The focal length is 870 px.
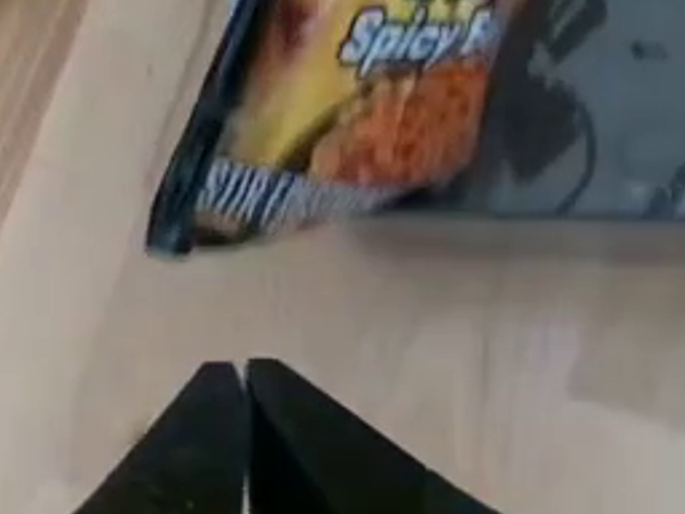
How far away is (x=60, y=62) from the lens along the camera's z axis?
292 millimetres

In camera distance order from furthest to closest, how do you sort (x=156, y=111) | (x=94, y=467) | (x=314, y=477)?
1. (x=156, y=111)
2. (x=94, y=467)
3. (x=314, y=477)

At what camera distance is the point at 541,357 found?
265 millimetres

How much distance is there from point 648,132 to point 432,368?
0.093 meters

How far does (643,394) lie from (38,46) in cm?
22.3

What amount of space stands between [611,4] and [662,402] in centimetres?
11.9

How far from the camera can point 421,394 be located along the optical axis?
26.5 cm

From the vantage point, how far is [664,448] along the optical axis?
10.17 inches

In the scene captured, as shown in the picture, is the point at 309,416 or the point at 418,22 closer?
the point at 309,416

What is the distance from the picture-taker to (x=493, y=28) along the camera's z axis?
191mm

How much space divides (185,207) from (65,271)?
149 mm

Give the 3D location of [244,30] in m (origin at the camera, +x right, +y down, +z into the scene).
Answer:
(-0.017, -0.038, 0.144)

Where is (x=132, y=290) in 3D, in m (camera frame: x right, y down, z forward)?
(-0.069, 0.011, 0.276)

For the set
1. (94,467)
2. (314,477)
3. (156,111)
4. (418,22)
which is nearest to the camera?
(314,477)

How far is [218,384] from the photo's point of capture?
0.096 meters

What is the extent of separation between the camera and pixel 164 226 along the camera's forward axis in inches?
5.77

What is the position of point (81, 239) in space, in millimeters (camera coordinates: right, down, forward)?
(-88, -6, 280)

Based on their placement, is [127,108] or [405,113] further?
[127,108]

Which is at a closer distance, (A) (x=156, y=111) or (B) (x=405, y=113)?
(B) (x=405, y=113)

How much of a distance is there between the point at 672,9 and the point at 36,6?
207 millimetres

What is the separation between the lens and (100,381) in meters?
0.271

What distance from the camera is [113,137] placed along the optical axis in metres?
0.286
